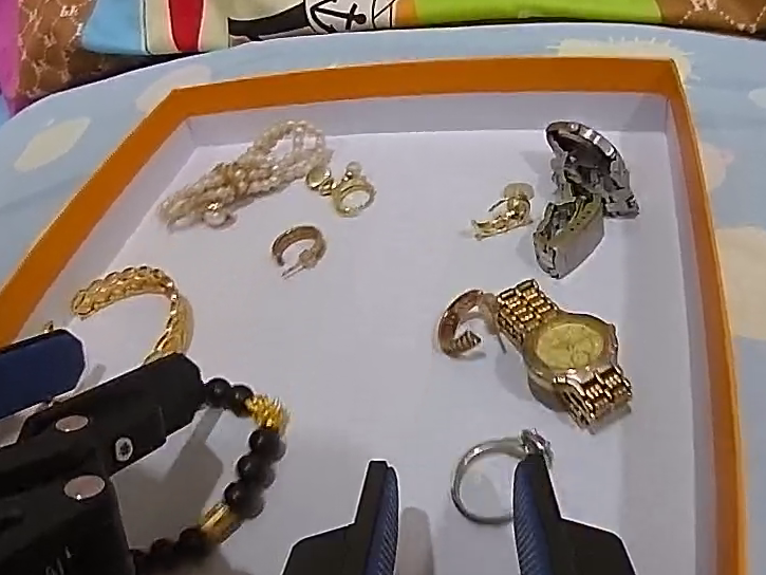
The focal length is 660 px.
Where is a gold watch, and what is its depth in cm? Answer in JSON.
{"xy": [570, 352], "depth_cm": 15.4}
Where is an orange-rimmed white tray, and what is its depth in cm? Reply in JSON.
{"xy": [335, 338], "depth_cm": 18.2}
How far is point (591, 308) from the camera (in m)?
0.18
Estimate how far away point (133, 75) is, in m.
0.36
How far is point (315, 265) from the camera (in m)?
0.20
